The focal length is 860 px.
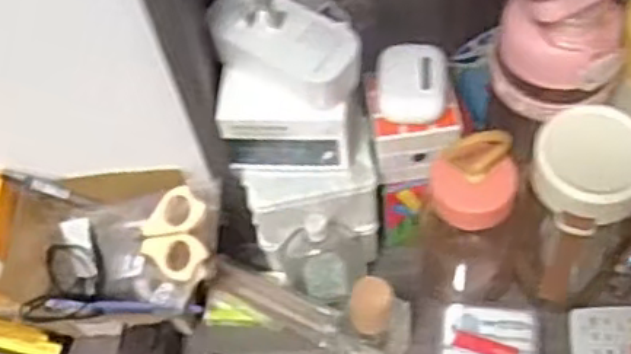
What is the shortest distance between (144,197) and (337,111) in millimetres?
175

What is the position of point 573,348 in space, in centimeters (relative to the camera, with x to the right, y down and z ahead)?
(17.7, 11.8, 57.9)

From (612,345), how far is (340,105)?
25.1 centimetres

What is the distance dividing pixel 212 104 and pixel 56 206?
0.566 feet

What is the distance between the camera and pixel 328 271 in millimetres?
589

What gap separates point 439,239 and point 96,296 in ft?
0.821

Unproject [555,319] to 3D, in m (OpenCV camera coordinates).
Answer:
(0.172, 0.102, 0.602)

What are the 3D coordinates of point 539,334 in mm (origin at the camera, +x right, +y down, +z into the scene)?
(160, 112, 602)

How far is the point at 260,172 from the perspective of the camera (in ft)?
1.887

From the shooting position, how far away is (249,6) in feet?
1.696

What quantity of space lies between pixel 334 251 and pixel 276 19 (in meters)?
0.164

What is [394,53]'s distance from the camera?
55.4 centimetres

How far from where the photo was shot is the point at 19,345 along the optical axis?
0.638 meters

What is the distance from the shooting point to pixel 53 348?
0.639 meters

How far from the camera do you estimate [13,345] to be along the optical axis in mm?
642

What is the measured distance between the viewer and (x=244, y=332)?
2.073 ft

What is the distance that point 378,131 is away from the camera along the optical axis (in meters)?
0.551
